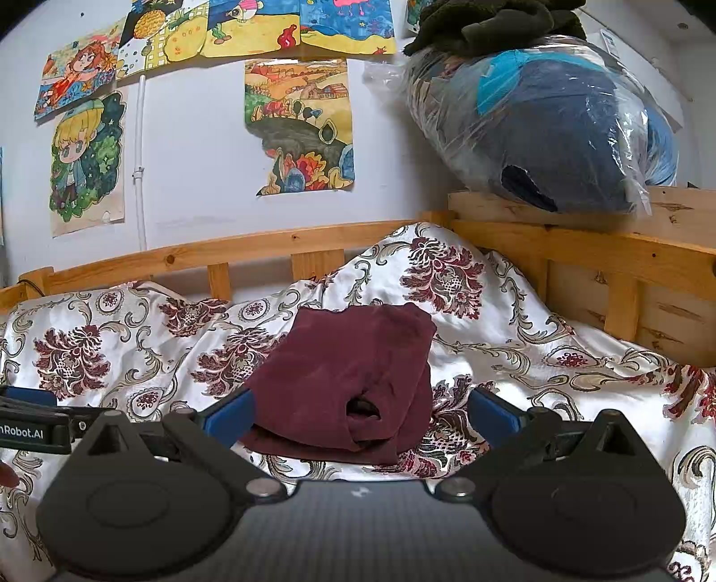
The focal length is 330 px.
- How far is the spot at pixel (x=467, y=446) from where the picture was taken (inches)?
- about 11.6 in
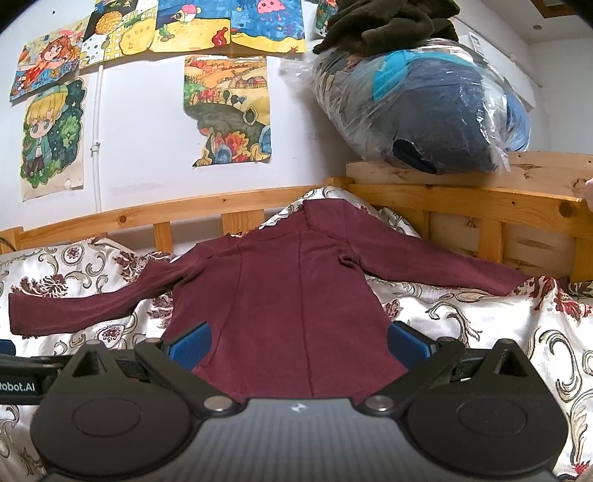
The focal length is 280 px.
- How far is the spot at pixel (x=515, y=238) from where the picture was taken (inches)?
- about 14.2 in
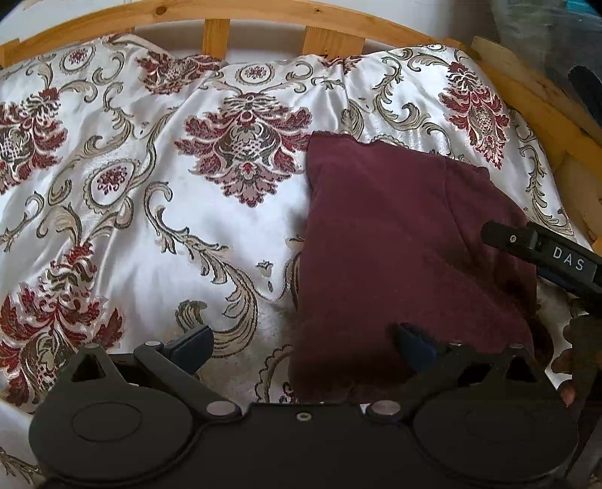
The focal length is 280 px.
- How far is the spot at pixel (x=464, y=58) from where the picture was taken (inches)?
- about 13.8 in
